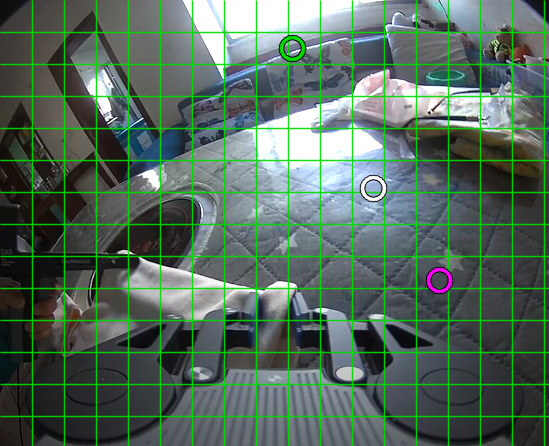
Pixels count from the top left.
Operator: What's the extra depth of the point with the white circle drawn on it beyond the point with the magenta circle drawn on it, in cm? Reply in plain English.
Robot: Approximately 9.4 centimetres.
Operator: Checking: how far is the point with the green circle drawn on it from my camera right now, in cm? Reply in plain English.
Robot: I'd estimate 168.3 centimetres.
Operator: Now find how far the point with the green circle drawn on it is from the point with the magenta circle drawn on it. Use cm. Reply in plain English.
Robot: Looks like 221.6 centimetres.
